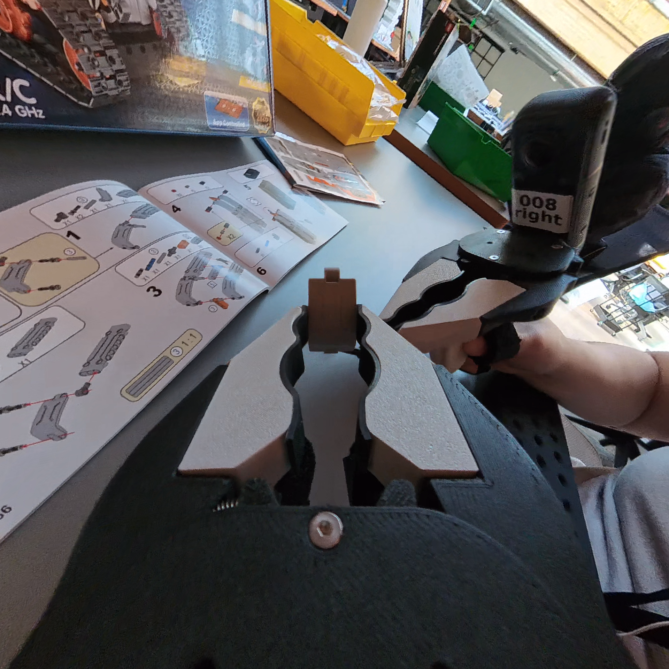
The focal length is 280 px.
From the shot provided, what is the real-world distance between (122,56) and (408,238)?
0.34 metres

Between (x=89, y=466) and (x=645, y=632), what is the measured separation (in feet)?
1.04

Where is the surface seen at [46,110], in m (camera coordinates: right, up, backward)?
(-0.175, 0.136, -0.171)

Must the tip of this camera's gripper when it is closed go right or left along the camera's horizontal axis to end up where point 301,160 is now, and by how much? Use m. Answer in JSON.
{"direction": "left", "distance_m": 0.045}

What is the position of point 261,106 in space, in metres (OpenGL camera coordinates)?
(-0.077, 0.243, -0.299)

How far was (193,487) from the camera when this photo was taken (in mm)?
61

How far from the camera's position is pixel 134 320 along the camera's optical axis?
150 mm

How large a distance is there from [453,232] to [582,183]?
40.3 cm

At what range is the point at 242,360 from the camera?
0.10m

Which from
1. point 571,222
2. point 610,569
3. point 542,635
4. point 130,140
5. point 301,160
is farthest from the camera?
point 301,160

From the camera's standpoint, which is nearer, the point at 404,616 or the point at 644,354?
the point at 404,616

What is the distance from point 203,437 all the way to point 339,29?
4.97m

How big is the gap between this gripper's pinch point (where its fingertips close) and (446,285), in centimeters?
8.8

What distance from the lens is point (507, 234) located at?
0.21m

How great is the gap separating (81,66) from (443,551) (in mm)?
301

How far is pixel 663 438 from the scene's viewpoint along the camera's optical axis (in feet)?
0.90

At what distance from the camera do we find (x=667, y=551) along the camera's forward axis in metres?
0.19

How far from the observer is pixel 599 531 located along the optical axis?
8.97 inches

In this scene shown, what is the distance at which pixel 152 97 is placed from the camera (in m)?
0.21

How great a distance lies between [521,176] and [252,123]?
0.27 m

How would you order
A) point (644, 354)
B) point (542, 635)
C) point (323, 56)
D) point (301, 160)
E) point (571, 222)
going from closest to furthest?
point (542, 635), point (571, 222), point (644, 354), point (301, 160), point (323, 56)

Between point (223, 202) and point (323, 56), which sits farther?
point (323, 56)

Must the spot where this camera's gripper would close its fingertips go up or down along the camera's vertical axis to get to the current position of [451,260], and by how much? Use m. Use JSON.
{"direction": "up", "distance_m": 0.040}

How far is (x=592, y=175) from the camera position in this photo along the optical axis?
0.526 ft

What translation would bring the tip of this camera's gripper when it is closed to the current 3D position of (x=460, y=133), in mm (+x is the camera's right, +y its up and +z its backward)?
(340, 527, -603)

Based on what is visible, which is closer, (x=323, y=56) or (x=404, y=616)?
(x=404, y=616)

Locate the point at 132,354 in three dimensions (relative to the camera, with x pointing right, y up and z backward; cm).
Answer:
(-10.3, -1.0, -14.3)
